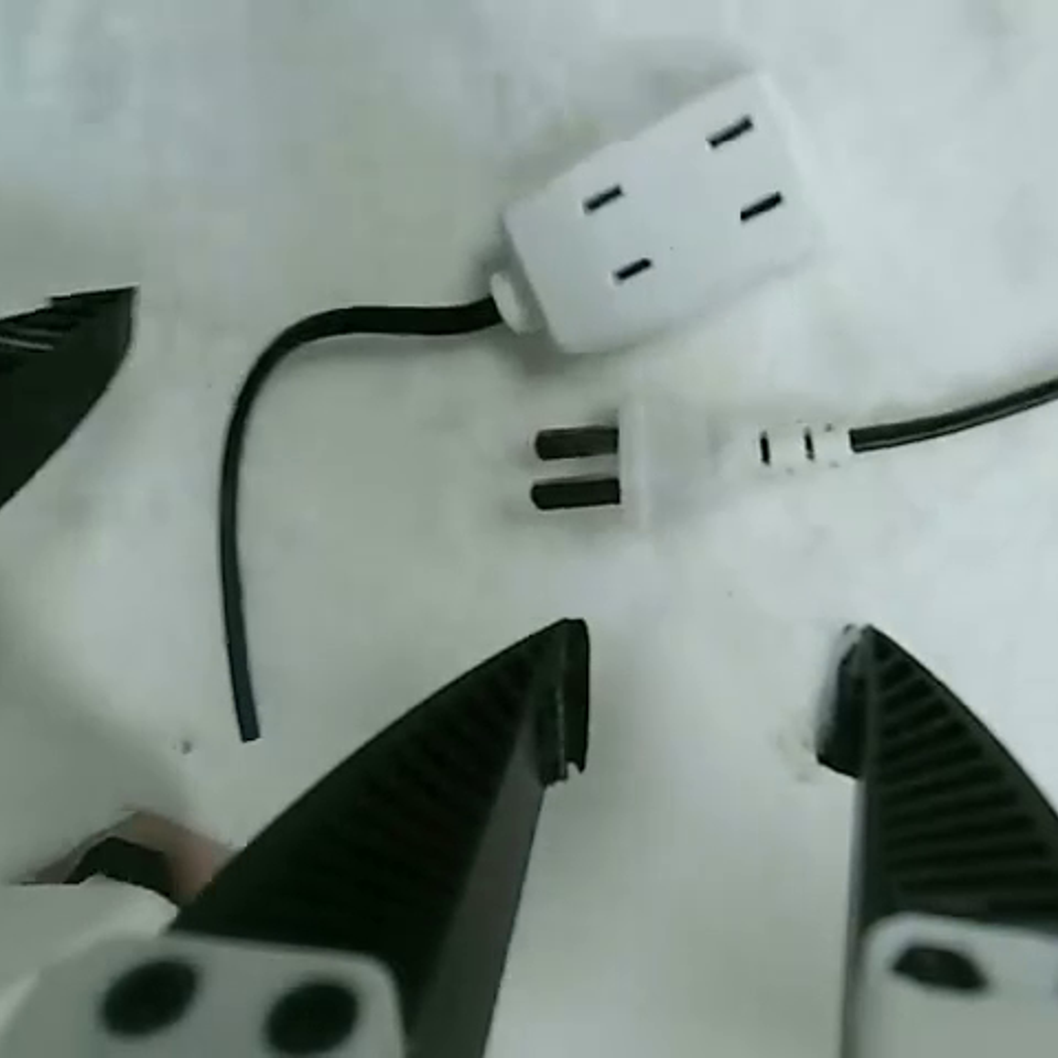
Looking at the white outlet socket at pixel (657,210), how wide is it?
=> approximately 3.2 cm
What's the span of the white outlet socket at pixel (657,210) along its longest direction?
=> approximately 5.0 cm
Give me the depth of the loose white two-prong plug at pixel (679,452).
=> approximately 18.4 cm
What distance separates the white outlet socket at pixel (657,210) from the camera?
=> approximately 16.7 cm
